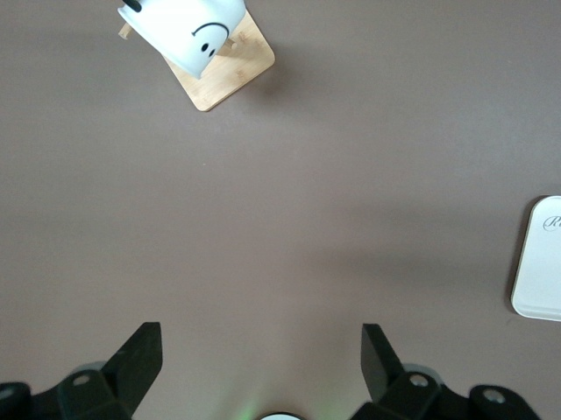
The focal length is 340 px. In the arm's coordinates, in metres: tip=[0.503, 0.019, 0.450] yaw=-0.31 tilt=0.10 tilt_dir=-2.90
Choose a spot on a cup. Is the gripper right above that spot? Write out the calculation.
Cup: at (188, 31)
Where the gripper would land: (299, 212)
Offset right in the picture ≈ -0.091 m
Offset up in the picture ≈ 0.213 m
Picture right, in the arm's axes = (cos(yaw), sin(yaw)) = (cos(-0.31), sin(-0.31)) = (0.952, -0.305)
Picture up, in the arm's axes = (-sin(yaw), cos(yaw)) = (0.305, 0.952)
Move = offset right * picture right + offset up * picture up = -0.091 * (0.952, -0.305) + 0.213 * (0.305, 0.952) = (-0.022, 0.231) m
New position = tip + move = (0.503, 0.019) + (-0.022, 0.231) = (0.481, 0.250) m
Length of the move = sqrt((-0.022)^2 + 0.231^2) = 0.232 m
Lined up (within 0.02 m)? 0.232 >= 0.02, so no
